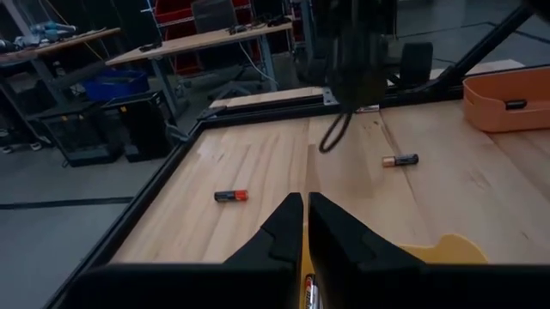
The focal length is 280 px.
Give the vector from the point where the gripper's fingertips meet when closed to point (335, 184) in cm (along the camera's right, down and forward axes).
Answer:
(7.4, 2.1, 29.0)

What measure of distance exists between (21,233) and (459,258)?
101.19 inches

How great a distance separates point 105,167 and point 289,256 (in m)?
2.891

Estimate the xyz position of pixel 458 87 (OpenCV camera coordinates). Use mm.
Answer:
(351, -134, 533)

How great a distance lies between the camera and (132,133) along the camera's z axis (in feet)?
7.644

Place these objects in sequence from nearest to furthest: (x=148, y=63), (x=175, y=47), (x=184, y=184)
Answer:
(x=184, y=184)
(x=175, y=47)
(x=148, y=63)

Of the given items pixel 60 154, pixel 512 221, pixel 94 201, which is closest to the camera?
pixel 512 221

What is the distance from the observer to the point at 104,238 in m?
0.375

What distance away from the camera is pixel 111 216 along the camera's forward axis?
6.078ft

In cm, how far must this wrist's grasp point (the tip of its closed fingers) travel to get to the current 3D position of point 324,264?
3.0

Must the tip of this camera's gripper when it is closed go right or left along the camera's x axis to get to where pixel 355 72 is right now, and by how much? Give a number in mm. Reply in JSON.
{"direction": "right", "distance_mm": 75}

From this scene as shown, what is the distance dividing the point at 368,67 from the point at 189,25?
3.520 metres

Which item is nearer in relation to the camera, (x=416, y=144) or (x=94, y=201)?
(x=416, y=144)

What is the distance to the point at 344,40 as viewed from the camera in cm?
30.1

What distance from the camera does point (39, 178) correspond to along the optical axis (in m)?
2.557

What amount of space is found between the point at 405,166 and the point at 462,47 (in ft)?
10.984

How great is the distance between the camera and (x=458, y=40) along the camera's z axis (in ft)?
10.375

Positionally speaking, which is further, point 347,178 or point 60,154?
point 60,154

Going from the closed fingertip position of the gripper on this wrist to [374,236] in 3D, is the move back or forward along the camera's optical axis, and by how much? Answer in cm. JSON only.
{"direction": "back", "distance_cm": 4.0}

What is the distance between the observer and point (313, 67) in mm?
446

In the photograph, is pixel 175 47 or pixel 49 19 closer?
pixel 175 47

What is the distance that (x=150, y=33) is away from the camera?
11.682ft

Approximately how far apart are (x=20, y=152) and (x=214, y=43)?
8.933 ft

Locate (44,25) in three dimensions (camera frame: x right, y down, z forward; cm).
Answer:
(-287.9, -163.3, 340.8)

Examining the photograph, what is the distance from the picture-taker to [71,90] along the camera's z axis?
327.1cm

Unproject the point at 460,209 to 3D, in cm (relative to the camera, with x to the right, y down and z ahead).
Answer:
(21.1, 6.1, 31.8)

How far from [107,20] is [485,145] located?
14.563 feet
